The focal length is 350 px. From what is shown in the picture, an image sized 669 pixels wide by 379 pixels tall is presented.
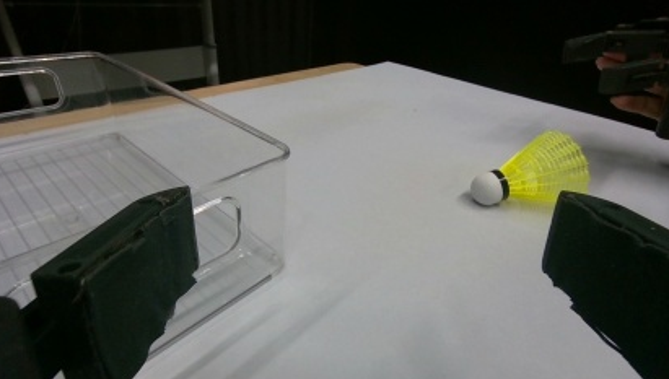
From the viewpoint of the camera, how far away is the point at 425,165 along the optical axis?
34.9cm

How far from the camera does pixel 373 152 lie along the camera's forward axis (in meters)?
0.363

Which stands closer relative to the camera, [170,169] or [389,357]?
[389,357]

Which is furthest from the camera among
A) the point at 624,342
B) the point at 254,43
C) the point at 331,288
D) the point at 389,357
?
the point at 254,43

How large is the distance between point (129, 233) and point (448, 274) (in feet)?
0.646

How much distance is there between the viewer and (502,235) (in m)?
0.262

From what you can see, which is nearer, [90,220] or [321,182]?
[90,220]

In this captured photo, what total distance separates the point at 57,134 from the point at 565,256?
39.1cm

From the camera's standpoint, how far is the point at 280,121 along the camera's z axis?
1.343ft

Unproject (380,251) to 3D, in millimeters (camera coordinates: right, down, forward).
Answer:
(30, 41, 236)

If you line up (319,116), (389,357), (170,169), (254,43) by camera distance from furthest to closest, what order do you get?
(254,43) > (319,116) > (170,169) > (389,357)

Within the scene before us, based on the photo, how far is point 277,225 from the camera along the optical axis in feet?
0.615

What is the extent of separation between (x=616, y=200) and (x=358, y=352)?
0.292m

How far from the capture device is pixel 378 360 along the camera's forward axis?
170 mm

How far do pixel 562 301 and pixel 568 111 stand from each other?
0.436m

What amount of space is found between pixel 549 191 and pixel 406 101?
27.5cm

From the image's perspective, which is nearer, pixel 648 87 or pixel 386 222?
pixel 386 222

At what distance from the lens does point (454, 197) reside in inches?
11.91

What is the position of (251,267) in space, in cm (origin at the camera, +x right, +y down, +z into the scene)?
(-4.4, 4.1, 18.7)

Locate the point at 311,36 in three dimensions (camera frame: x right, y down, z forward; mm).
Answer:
(-99, -665, 1532)

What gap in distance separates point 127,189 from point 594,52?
1.539ft

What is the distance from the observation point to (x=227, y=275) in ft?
0.573

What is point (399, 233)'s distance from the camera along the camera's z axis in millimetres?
254
